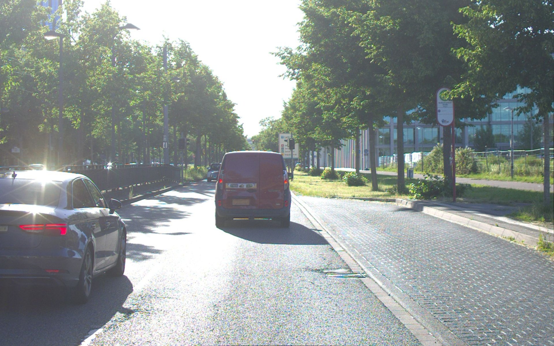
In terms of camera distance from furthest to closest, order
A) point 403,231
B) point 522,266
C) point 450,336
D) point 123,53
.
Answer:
point 123,53
point 403,231
point 522,266
point 450,336

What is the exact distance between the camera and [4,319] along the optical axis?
371 inches

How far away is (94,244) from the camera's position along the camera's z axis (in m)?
10.5

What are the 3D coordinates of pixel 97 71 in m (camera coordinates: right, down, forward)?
(-5.63, -3.11, 31.43)

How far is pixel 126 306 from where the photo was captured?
1051cm

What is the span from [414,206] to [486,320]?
20.2m

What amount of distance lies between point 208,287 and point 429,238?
766 cm

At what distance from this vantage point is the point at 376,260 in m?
15.5

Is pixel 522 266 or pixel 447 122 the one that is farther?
pixel 447 122

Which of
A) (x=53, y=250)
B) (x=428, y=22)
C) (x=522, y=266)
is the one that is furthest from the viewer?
(x=428, y=22)

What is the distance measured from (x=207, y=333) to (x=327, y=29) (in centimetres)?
3239

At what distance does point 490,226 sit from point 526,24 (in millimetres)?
4202

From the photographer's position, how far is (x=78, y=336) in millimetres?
8596

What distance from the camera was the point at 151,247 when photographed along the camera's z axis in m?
17.2

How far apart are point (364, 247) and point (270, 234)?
356 centimetres

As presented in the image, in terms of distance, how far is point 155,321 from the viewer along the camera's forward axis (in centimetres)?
952

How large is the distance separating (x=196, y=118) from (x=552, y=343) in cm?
6368

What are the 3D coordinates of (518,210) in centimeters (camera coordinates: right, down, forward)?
(613, 104, 2486)

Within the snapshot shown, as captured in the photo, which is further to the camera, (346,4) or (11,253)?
(346,4)

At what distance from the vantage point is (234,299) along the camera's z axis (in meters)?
11.2

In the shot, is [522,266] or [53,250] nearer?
[53,250]

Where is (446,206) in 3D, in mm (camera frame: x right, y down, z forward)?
(4621, 1003, 26681)

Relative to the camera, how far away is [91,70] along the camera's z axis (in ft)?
101
